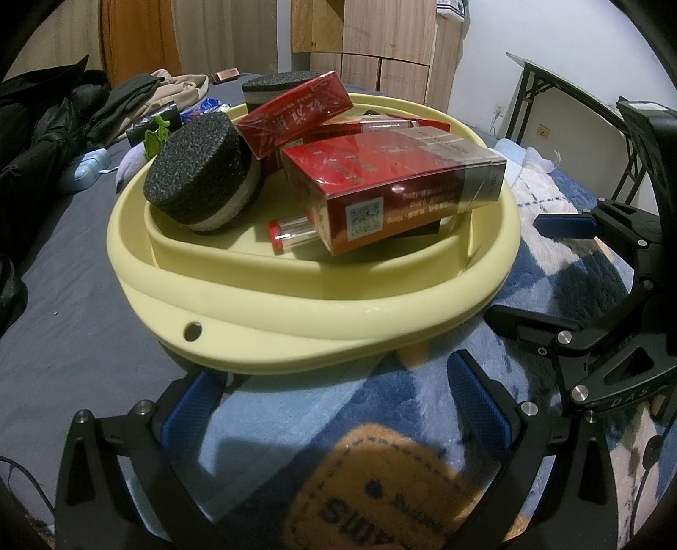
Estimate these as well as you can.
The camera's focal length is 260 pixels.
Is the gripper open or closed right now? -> The gripper is open.
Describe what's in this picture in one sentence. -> A pale yellow tub holding red boxes and black-and-white round sponge-like pieces sits on a patterned blue blanket on a bed, with black gripper jaws in the foreground and a wooden cabinet and table behind.
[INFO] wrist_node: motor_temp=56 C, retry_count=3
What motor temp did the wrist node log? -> 56 C
Relative to the camera, is the yellow basin at (x=271, y=305) nearer than the black foam puck at (x=199, y=174)? -> Yes
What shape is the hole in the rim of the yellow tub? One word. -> Round
How far does the camera sit from the surface at (x=229, y=200)? Answer in a sentence. -> Looking through the camera, the surface at (x=229, y=200) is about 12.7 cm away.
